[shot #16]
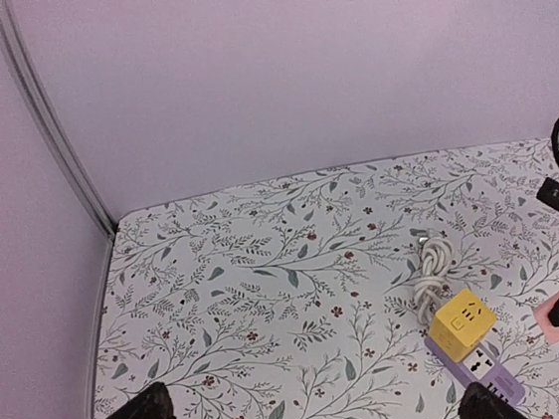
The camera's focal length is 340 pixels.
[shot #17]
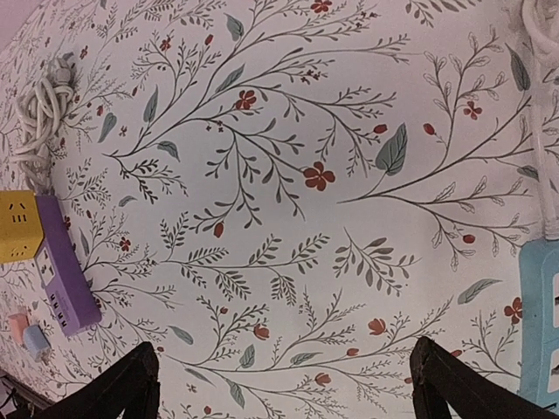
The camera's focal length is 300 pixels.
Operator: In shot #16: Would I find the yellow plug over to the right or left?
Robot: right
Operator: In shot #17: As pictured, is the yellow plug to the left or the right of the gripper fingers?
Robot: left
